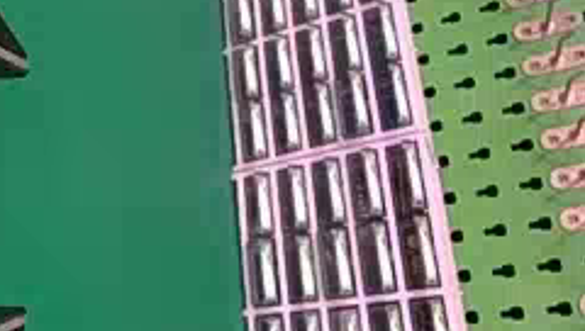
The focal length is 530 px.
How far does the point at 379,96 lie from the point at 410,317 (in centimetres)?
23.7

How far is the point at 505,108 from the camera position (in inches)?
27.37

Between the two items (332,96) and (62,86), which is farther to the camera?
(332,96)

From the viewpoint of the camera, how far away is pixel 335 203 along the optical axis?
57.6 centimetres

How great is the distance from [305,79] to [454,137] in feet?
0.724

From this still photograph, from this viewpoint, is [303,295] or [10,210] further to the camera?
[303,295]

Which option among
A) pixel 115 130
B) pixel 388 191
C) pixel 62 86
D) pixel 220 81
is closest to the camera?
pixel 62 86

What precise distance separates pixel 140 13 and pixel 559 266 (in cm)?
55.2

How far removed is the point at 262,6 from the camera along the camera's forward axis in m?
0.677

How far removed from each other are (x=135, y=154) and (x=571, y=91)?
529 mm

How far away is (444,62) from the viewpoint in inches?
29.11

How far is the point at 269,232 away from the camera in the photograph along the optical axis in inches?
23.27

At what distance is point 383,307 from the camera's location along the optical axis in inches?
21.06

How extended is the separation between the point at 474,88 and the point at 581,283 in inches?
10.65

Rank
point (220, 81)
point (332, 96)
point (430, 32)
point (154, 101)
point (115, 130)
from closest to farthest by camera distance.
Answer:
point (115, 130) < point (154, 101) < point (332, 96) < point (220, 81) < point (430, 32)

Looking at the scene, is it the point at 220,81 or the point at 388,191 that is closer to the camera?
the point at 388,191

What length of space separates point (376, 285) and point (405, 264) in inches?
1.46

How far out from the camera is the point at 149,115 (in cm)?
49.7

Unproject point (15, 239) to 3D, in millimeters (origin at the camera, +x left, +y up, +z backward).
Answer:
(180, -48, -326)

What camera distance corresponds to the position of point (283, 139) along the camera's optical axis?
62.2cm

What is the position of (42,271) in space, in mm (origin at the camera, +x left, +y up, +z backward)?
(171, -72, -343)

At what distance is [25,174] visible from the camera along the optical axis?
0.344 m

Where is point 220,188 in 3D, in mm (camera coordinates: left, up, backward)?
(84, -27, -601)
